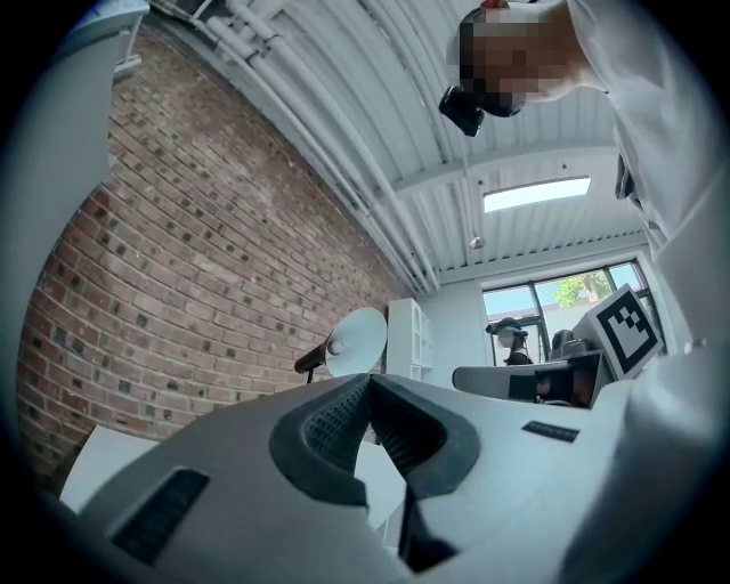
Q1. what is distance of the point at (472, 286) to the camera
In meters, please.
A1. 2.63

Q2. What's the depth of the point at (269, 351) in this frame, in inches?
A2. 28

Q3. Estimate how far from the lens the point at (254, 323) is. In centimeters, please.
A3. 69

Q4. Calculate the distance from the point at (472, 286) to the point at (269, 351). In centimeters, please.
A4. 296

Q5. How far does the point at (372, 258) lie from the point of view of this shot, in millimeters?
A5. 1830

